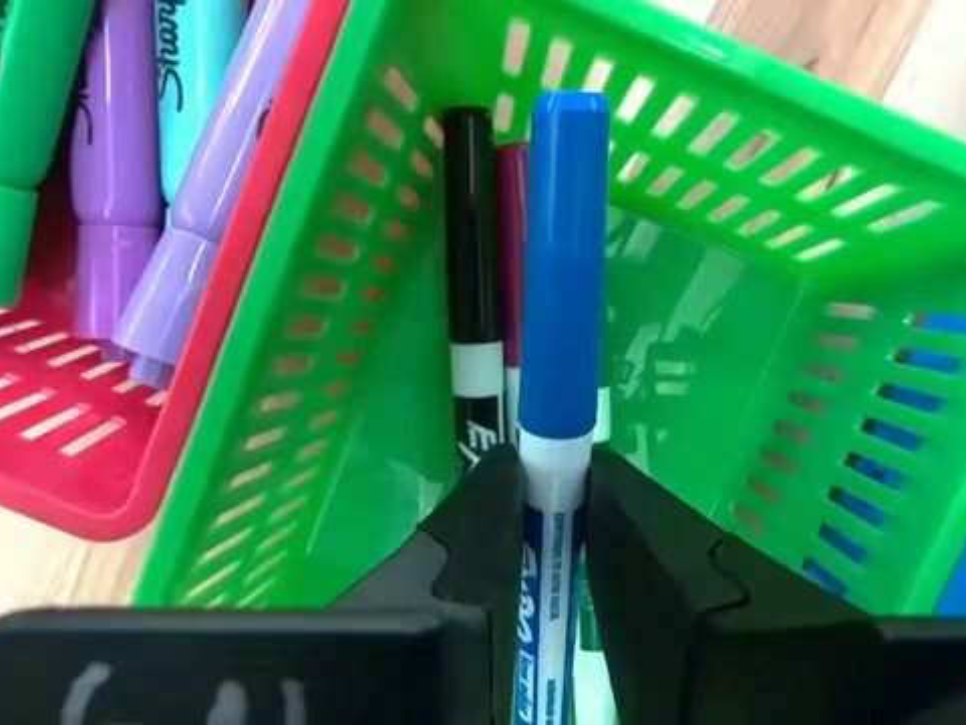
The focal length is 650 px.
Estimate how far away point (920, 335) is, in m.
0.113
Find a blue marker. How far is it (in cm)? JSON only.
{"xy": [558, 303], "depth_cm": 8.7}
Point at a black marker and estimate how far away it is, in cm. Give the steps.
Position in the image: (471, 284)
Opposite edges: (447, 288), (497, 286)
Span in pixels = √((497 - 447)² + (288 - 286)²) = 50 px
True span ≈ 1.0 cm
Distance = focal length × true span / span in pixels = 650 × 1.0 / 50 = 13.0 cm
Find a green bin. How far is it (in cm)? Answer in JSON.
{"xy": [820, 284], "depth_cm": 14.2}
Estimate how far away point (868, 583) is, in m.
0.106
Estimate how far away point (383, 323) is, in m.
0.145
